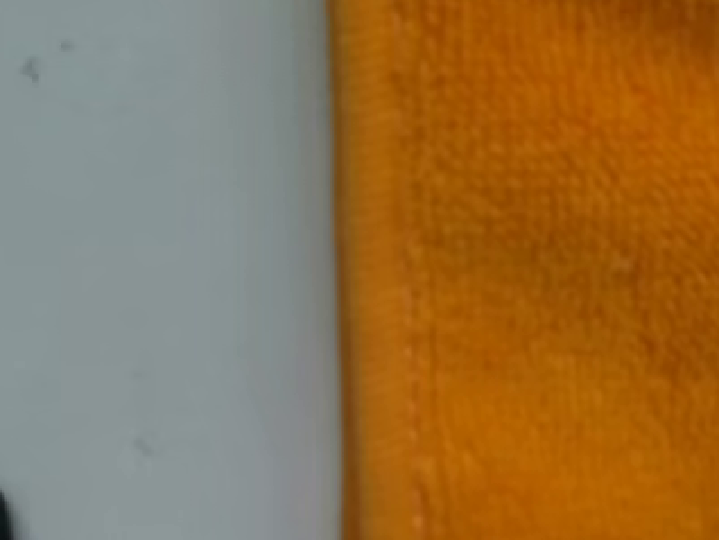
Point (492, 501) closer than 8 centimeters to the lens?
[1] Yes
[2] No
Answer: 2
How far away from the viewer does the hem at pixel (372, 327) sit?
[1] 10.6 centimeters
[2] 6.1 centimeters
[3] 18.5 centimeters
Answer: 1
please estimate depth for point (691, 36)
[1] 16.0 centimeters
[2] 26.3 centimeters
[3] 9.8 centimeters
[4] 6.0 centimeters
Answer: 3
